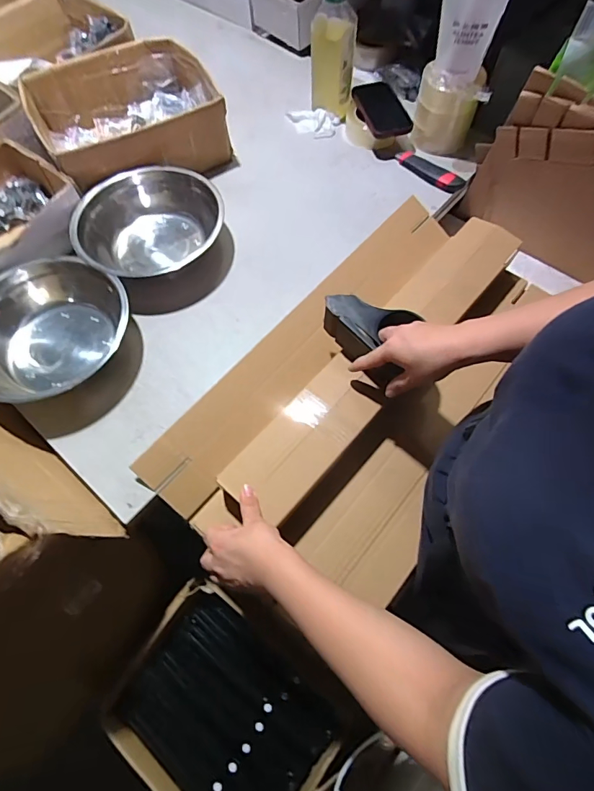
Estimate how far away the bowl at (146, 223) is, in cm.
73.3
